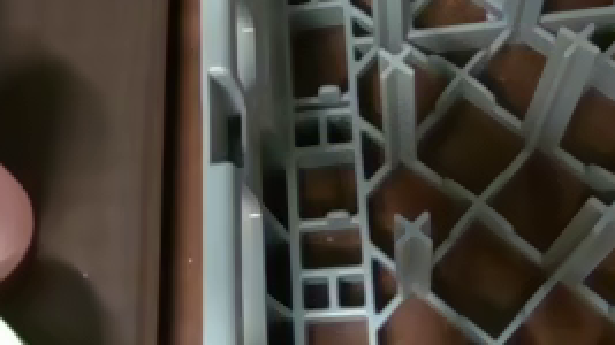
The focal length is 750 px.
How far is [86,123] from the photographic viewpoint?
0.343 meters

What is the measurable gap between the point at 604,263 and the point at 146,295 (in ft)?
0.597

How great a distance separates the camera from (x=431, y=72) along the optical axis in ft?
1.025

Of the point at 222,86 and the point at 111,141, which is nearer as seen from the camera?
the point at 222,86

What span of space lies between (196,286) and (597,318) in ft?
0.516

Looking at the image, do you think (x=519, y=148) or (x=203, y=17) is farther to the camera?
(x=519, y=148)

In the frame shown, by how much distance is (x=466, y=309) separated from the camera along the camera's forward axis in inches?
11.42

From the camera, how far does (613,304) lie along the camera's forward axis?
0.284 m

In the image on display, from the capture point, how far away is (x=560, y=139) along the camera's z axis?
308 mm

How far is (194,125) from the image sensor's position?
1.105ft

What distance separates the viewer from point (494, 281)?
292 millimetres

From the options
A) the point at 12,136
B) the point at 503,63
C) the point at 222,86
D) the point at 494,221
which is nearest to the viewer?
the point at 222,86

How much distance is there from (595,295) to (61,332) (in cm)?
21.4

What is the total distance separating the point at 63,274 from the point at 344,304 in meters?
0.125

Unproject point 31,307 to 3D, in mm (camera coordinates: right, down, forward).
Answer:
(-121, 59, 316)

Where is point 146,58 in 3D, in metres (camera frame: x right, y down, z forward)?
(-0.076, -0.053, 0.349)

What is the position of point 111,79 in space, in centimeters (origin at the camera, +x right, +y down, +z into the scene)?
(-9.2, -4.4, 34.8)

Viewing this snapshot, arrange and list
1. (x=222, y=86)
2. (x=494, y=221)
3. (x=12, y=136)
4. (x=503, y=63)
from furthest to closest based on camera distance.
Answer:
(x=12, y=136) → (x=503, y=63) → (x=494, y=221) → (x=222, y=86)

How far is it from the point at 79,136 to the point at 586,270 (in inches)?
8.72

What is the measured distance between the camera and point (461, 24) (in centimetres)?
32.5

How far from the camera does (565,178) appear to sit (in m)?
0.298

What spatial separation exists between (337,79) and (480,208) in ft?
0.278

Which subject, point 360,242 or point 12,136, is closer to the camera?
point 360,242
